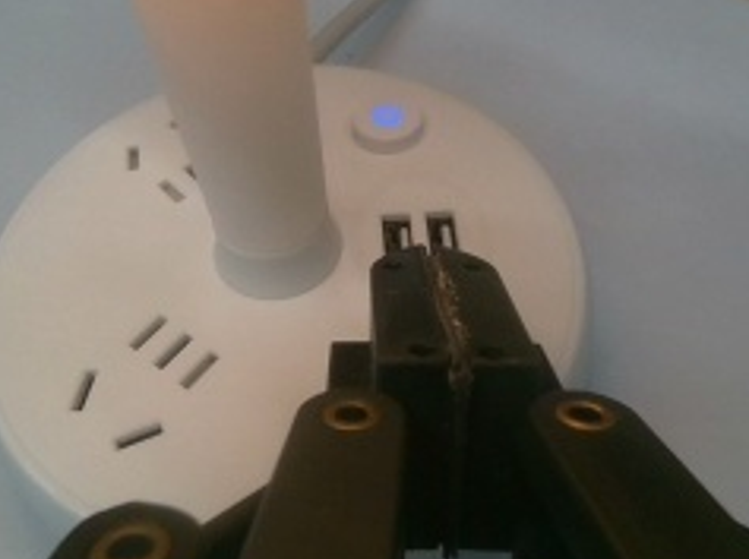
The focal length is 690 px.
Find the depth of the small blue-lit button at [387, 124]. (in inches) 5.9
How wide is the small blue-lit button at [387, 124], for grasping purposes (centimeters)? 1.5
